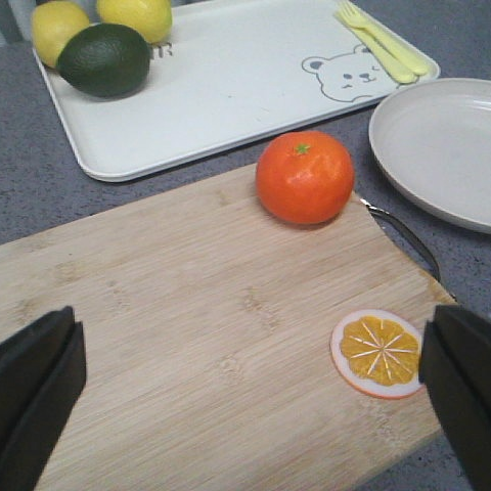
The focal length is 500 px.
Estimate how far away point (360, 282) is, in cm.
33.9
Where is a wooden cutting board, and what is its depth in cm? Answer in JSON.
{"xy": [208, 302], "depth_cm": 32.6}
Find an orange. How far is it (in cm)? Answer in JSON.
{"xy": [306, 173], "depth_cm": 34.1}
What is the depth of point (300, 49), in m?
0.566
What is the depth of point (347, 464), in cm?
26.1
